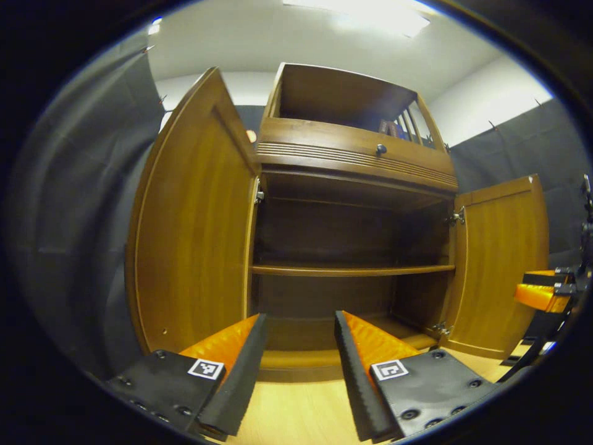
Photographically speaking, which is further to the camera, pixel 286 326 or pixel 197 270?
pixel 286 326

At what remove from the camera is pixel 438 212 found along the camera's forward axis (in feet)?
1.726

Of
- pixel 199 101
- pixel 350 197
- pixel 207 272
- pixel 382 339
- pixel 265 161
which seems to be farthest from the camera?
pixel 350 197

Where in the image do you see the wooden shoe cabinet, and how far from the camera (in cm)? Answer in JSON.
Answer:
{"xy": [352, 161], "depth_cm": 40.9}

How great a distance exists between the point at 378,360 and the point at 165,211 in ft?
0.572

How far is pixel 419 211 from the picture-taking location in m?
0.639

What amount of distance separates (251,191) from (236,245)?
0.129 meters

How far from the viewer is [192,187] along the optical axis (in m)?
0.160

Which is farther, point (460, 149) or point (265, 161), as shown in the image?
point (460, 149)

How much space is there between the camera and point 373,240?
2.602 ft

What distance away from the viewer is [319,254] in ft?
2.573

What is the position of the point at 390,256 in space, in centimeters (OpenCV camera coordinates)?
(41.2, 16.8, 79.1)

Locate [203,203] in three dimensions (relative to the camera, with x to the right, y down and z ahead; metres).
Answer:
(-0.095, -0.022, 0.186)

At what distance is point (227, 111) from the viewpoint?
7.61 inches

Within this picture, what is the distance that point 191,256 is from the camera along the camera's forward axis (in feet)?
0.540

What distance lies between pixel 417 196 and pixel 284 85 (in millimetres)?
701

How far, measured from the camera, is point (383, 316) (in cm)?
74.1

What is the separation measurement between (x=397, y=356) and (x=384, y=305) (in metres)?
0.850
